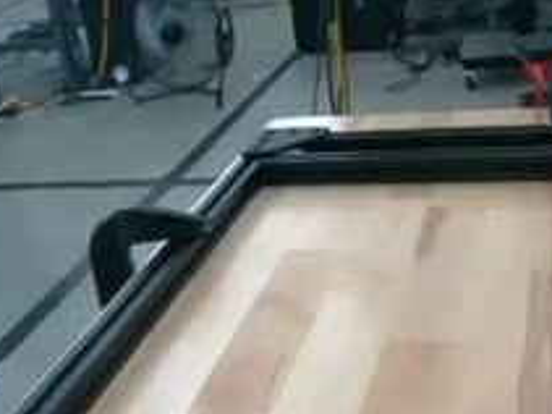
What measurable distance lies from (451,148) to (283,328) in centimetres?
25.7

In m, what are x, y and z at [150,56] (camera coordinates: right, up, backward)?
(-0.575, 0.687, -4.127)

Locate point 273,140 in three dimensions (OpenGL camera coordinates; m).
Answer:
(-0.001, 0.055, -0.738)

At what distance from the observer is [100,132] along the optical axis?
3.933 metres

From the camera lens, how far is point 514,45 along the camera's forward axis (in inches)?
139.81

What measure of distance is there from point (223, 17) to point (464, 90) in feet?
4.103

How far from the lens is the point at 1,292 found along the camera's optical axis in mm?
2572

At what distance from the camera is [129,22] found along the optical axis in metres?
4.187

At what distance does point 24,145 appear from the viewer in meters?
3.873

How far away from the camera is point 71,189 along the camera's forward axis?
3303 mm

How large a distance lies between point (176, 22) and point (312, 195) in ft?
11.710

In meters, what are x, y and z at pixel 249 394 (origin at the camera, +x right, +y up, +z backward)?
(-0.013, -0.095, -0.426)

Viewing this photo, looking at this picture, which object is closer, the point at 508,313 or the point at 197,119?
the point at 508,313

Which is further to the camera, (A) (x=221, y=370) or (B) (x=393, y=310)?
(B) (x=393, y=310)

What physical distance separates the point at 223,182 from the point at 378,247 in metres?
0.154

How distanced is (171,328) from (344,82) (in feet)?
2.756

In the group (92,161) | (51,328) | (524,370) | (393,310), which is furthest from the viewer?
(92,161)

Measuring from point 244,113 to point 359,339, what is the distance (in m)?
3.448

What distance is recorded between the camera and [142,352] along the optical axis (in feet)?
1.569

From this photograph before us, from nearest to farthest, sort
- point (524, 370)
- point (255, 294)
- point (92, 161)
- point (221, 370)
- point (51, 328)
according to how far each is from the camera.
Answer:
1. point (524, 370)
2. point (221, 370)
3. point (255, 294)
4. point (51, 328)
5. point (92, 161)

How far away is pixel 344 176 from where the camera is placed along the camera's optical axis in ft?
2.214

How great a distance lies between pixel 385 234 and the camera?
1.898 feet

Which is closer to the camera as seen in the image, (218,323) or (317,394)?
(317,394)
